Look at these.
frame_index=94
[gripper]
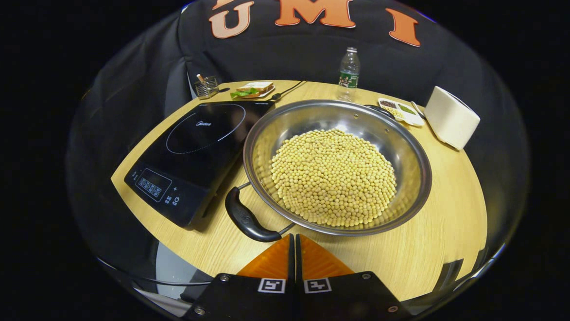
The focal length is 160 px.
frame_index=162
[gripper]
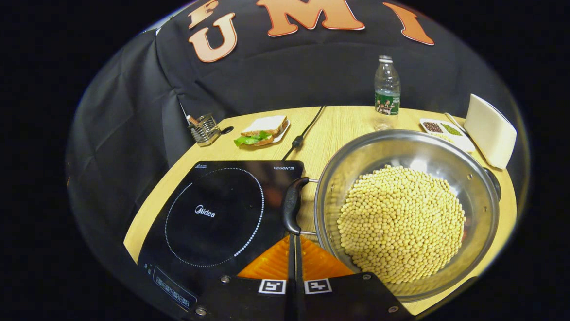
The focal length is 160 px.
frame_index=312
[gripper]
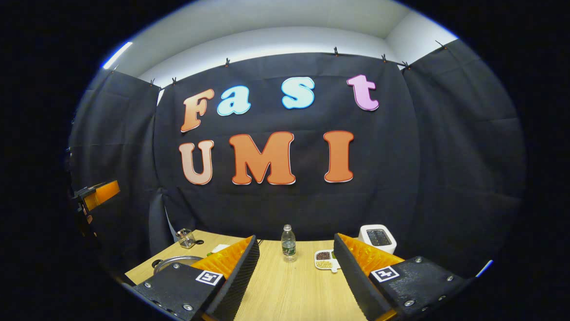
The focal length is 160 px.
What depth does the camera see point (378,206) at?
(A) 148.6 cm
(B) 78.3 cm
B
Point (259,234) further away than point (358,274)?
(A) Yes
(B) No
A
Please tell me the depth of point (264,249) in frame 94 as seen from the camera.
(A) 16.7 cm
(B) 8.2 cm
A
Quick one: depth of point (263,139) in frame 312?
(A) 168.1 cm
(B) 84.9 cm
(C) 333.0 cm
B
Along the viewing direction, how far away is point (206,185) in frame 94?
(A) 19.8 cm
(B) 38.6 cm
A
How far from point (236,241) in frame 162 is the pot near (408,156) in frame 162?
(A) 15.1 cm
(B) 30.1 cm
B
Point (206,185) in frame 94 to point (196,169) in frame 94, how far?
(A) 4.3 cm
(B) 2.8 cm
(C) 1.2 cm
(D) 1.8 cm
A
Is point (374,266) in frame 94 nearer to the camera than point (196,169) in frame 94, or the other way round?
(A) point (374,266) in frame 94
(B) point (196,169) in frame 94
A
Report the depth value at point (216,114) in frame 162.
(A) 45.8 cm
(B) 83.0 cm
B
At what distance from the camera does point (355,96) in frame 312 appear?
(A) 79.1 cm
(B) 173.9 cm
A
